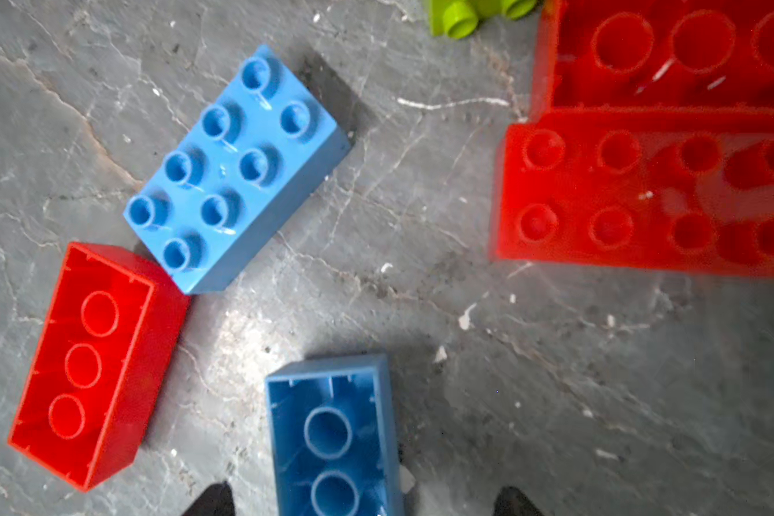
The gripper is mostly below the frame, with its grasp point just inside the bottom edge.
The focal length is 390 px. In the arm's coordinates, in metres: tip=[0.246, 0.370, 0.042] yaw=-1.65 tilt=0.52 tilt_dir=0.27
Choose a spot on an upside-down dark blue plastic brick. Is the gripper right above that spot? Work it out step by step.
Upside-down dark blue plastic brick: at (338, 493)
Spot straight below the gripper: (368, 484)
Error right in the picture: about -0.009 m
Error up in the picture: about -0.005 m
Picture right, in the arm's axes = (cos(yaw), sin(yaw)) = (cos(-1.65), sin(-1.65)) = (-0.079, -0.997)
Picture up, in the arm's axes = (-sin(yaw), cos(yaw)) = (0.997, -0.079)
Move = error right * picture right + error up * picture up = -0.009 * (-0.079, -0.997) + (-0.005) * (0.997, -0.079) = (-0.004, 0.009) m
Goal = tip + move = (0.246, 0.370) + (-0.004, 0.009) = (0.242, 0.379) m
Distance to move = sqrt((-0.004)^2 + 0.009^2) = 0.010 m
Lined up (within 0.02 m)? 0.010 < 0.02, so yes
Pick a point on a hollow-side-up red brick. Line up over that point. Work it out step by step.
Hollow-side-up red brick: at (98, 364)
Spot straight below the gripper: (368, 484)
Error right in the picture: about -0.081 m
Error up in the picture: about 0.028 m
Picture right, in the arm's axes = (cos(yaw), sin(yaw)) = (cos(-1.65), sin(-1.65)) = (-0.079, -0.997)
Picture up, in the arm's axes = (-sin(yaw), cos(yaw)) = (0.997, -0.079)
Move = error right * picture right + error up * picture up = -0.081 * (-0.079, -0.997) + 0.028 * (0.997, -0.079) = (0.034, 0.079) m
Goal = tip + move = (0.246, 0.370) + (0.034, 0.079) = (0.280, 0.449) m
Distance to move = sqrt(0.034^2 + 0.079^2) = 0.086 m
Lined up before moving (within 0.02 m)? 0.086 >= 0.02, so no
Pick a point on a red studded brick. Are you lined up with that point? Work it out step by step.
Red studded brick: at (650, 200)
Spot straight below the gripper: (368, 484)
Error right in the picture: about 0.067 m
Error up in the picture: about 0.068 m
Picture right, in the arm's axes = (cos(yaw), sin(yaw)) = (cos(-1.65), sin(-1.65)) = (-0.079, -0.997)
Picture up, in the arm's axes = (-sin(yaw), cos(yaw)) = (0.997, -0.079)
Move = error right * picture right + error up * picture up = 0.067 * (-0.079, -0.997) + 0.068 * (0.997, -0.079) = (0.063, -0.072) m
Goal = tip + move = (0.246, 0.370) + (0.063, -0.072) = (0.309, 0.298) m
Distance to move = sqrt(0.063^2 + (-0.072)^2) = 0.096 m
Lined up (within 0.02 m)? 0.096 >= 0.02, so no
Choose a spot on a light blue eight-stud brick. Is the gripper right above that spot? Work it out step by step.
Light blue eight-stud brick: at (236, 170)
Spot straight below the gripper: (368, 484)
Error right in the picture: about -0.035 m
Error up in the picture: about 0.078 m
Picture right, in the arm's axes = (cos(yaw), sin(yaw)) = (cos(-1.65), sin(-1.65)) = (-0.079, -0.997)
Picture up, in the arm's axes = (-sin(yaw), cos(yaw)) = (0.997, -0.079)
Move = error right * picture right + error up * picture up = -0.035 * (-0.079, -0.997) + 0.078 * (0.997, -0.079) = (0.081, 0.029) m
Goal = tip + move = (0.246, 0.370) + (0.081, 0.029) = (0.327, 0.399) m
Distance to move = sqrt(0.081^2 + 0.029^2) = 0.086 m
Lined up (within 0.02 m)? 0.086 >= 0.02, so no
